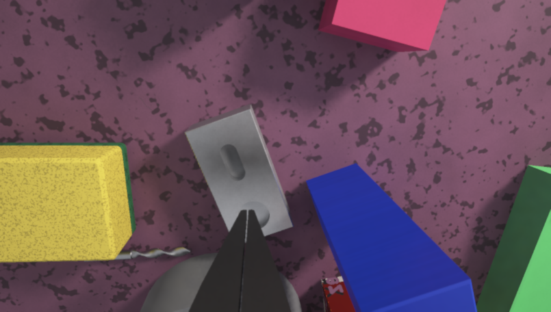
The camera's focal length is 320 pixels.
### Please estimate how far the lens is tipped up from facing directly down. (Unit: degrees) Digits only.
17

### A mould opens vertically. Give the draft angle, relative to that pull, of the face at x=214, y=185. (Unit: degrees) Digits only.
90

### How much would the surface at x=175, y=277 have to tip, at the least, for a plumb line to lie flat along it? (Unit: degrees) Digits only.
0

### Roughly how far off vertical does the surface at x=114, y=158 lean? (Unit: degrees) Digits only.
0

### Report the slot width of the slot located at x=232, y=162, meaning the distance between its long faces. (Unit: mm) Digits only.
9

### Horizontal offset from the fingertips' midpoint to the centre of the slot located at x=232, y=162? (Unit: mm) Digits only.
17

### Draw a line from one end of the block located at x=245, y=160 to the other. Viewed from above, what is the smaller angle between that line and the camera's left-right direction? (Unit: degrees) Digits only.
71

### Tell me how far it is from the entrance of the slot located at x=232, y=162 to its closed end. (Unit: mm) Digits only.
6

